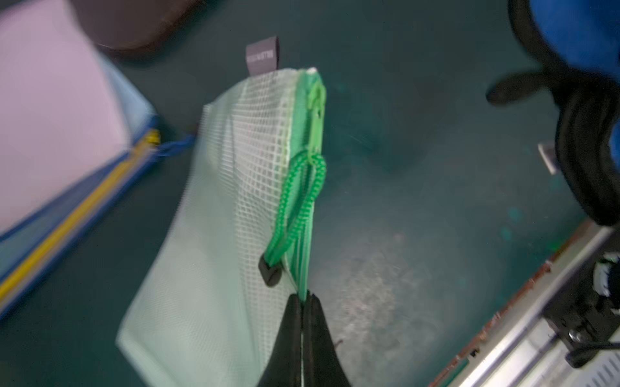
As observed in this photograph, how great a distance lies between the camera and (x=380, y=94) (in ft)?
0.984

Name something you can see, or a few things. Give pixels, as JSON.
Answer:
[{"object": "green pull cord", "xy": [295, 207]}]

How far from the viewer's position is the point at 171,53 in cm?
29.1

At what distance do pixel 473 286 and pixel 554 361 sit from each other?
5.00 inches

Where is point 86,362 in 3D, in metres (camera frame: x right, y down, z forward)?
(-0.248, 0.181, 0.241)

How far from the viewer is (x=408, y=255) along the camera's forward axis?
0.274 metres

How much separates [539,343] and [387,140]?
0.995 feet

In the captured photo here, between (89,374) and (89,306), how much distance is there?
0.068 metres

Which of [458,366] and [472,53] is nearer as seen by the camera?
[458,366]

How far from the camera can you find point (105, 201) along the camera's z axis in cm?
25.8

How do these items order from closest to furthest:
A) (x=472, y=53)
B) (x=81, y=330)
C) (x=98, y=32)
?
1. (x=81, y=330)
2. (x=98, y=32)
3. (x=472, y=53)

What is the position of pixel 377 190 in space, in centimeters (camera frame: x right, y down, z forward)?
(9.1, 0.1, 28.3)

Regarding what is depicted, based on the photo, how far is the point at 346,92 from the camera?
29.8 cm

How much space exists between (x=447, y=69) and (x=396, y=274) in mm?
279

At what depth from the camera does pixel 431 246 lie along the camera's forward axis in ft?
0.909

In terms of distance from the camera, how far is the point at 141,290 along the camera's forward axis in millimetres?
252

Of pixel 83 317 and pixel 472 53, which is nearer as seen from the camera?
pixel 83 317

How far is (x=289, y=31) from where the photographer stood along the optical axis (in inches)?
12.08
